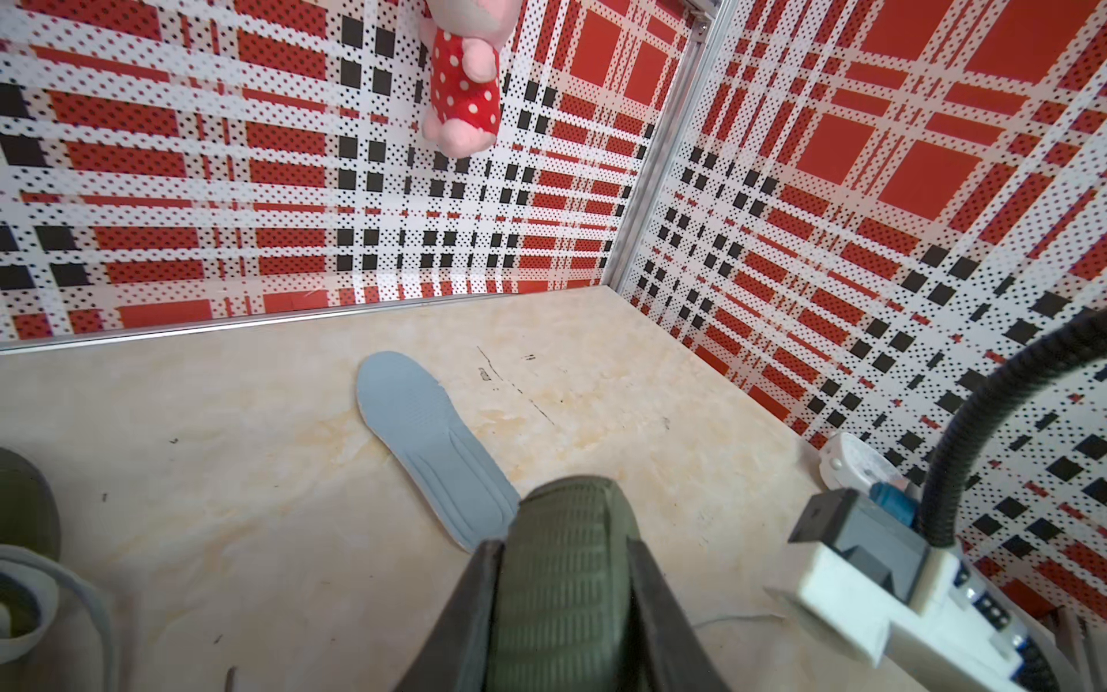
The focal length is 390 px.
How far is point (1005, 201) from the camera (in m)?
0.431
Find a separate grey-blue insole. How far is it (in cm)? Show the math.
Position in the image: (409, 414)
Edges: (406, 469), (464, 425)
Apparent span = √((464 − 406)² + (469 − 425)²) = 73 px
Actual span ≈ 6.4 cm
Depth = focal length × actual span / apparent span = 390 × 6.4 / 73 = 34.2 cm
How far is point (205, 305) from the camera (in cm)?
41.6
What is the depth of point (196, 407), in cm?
31.5
